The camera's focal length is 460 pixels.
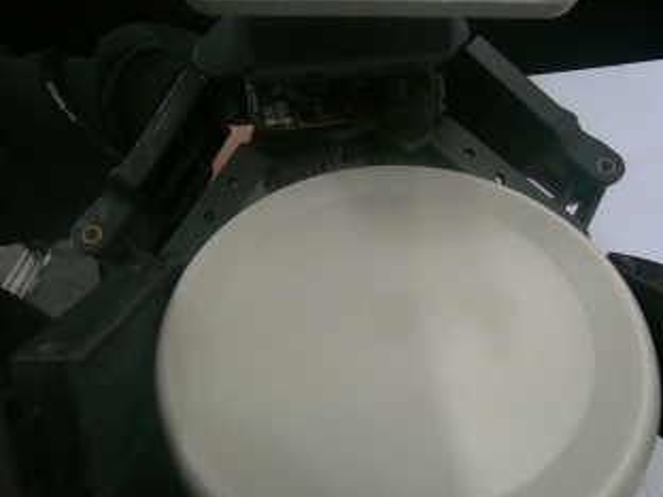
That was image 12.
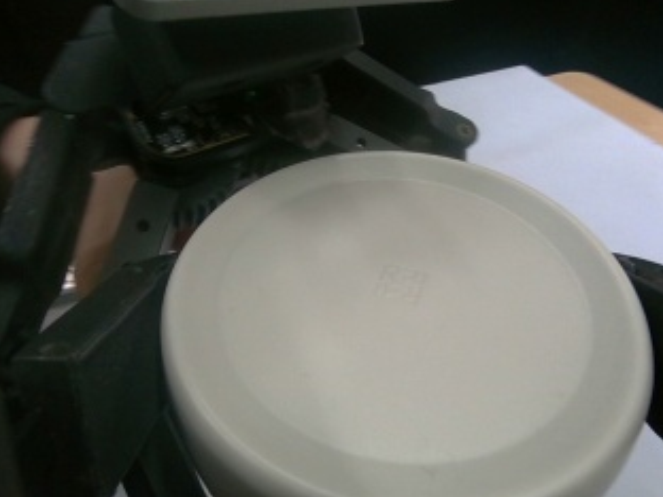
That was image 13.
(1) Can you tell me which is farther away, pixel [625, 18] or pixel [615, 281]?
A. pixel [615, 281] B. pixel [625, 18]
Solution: B
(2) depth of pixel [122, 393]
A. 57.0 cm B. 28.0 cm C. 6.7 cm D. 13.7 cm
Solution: C
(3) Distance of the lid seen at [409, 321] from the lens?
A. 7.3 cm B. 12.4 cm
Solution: A
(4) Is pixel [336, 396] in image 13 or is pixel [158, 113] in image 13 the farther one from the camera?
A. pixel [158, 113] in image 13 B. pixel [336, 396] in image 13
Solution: A
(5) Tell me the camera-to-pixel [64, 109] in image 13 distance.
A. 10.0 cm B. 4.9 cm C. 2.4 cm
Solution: A
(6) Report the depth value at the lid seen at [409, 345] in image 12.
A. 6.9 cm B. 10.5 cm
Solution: A
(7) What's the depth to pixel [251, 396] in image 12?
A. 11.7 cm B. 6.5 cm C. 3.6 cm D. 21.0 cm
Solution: B
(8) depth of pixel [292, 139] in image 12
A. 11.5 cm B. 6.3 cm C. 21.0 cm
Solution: A
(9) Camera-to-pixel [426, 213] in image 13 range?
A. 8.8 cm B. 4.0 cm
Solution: A
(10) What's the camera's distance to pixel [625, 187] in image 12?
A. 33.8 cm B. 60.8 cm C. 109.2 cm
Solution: A
